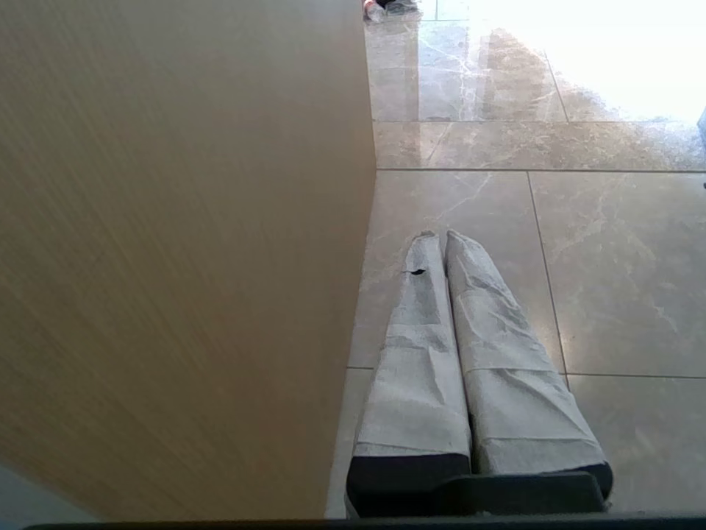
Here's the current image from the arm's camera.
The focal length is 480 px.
Judging by depth only, is point (541, 288) nearer to the viewer than the tan panel at (136, 243)?
a. No
b. Yes
a.
Point (221, 334) — depth?
a. 24.7 cm
b. 36.2 cm
c. 16.9 cm
d. 53.1 cm
b.
What's the as-the-crow-flies distance from the tan panel at (136, 243) to point (221, 334)?
a. 5.0 cm
b. 7.8 cm
c. 12.1 cm
c.
distance camera point (671, 371)
a. 79.0 cm
b. 213.0 cm
c. 129.7 cm
a.
I'm checking: point (398, 55) further than 300 cm from the camera?
a. Yes
b. No
b.
Is point (409, 200) or is point (408, 54) the farther one from the camera?
a. point (409, 200)
b. point (408, 54)
b.
How far do you reckon point (671, 371) is from point (408, 54)?
a. 251.4 cm
b. 141.3 cm
c. 447.2 cm
b.
